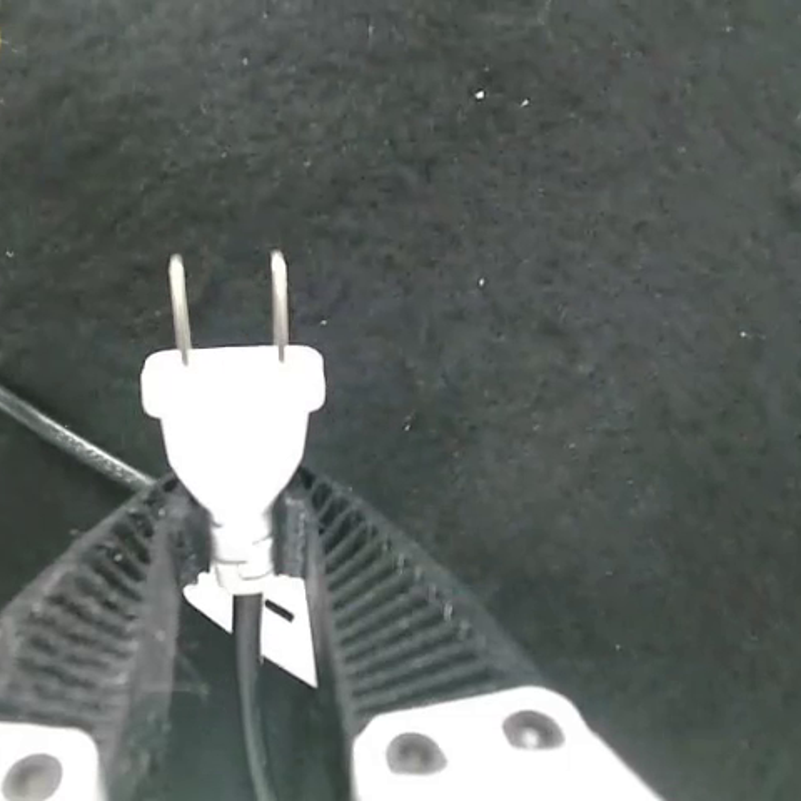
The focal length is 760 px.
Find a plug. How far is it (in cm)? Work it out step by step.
Pixel: (232, 408)
Endpoints: (161, 423), (307, 423)
Apparent size = 307 - 161 = 146 px
Physical size ~ 2.2 cm
Depth = focal length * physical size / apparent size = 760 * 2.2 / 146 = 11.5 cm
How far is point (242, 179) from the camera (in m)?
0.170
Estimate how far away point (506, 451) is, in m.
0.170
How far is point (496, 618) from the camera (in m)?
0.165
